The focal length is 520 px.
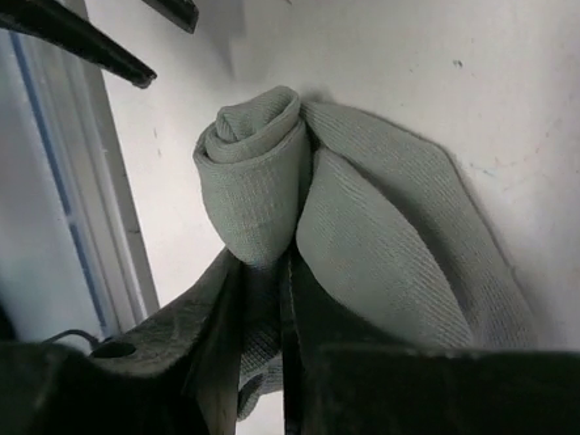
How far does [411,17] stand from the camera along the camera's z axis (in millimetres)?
98

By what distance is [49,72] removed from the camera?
237 mm

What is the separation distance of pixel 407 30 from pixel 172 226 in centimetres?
13.8

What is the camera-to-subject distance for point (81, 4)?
194 mm

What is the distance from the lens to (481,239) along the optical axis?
10.3 centimetres

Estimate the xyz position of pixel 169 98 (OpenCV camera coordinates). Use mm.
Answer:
(-41, -41, 174)

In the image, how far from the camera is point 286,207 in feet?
0.396

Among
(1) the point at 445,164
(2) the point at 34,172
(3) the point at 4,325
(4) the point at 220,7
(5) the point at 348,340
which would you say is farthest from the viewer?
(3) the point at 4,325

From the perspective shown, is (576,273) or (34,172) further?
(34,172)

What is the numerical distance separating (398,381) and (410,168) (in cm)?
7.9

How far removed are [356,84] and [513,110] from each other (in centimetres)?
3.6

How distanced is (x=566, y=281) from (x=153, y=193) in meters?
0.158

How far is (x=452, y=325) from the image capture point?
9.8cm

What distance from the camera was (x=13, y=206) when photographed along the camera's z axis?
1.298ft

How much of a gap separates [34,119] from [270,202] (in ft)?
0.683

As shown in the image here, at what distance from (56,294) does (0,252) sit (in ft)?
0.562

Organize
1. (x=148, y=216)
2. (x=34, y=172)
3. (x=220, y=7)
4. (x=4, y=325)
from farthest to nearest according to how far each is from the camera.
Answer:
(x=4, y=325) → (x=34, y=172) → (x=148, y=216) → (x=220, y=7)

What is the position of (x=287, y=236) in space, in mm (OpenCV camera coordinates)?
(-1, 4, 125)

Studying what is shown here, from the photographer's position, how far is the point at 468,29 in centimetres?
9.1

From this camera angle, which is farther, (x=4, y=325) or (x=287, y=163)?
(x=4, y=325)

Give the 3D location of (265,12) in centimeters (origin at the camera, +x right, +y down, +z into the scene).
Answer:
(-0.6, -5.1, 12.6)

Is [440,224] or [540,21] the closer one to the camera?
[540,21]

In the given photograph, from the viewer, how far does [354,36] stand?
0.110m
